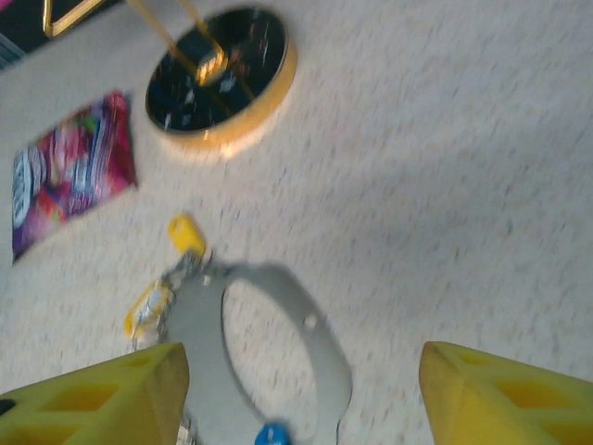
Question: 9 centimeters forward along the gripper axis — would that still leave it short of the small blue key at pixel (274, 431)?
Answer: No.

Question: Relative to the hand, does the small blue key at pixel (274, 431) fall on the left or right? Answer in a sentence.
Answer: Relative to the gripper, the small blue key at pixel (274, 431) is on the left.

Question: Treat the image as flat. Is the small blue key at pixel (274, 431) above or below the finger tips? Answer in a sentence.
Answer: The small blue key at pixel (274, 431) appears below the finger tips in the image.

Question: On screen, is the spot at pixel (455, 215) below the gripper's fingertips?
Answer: No.

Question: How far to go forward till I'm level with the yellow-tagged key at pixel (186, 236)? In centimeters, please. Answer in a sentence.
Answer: The yellow-tagged key at pixel (186, 236) lies ahead of the gripper tips, along the gripper axis, by 19.1 centimeters.

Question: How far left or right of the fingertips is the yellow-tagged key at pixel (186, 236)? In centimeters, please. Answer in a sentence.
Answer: To line the gripper up with the yellow-tagged key at pixel (186, 236), it needs to move 9.2 centimeters left.

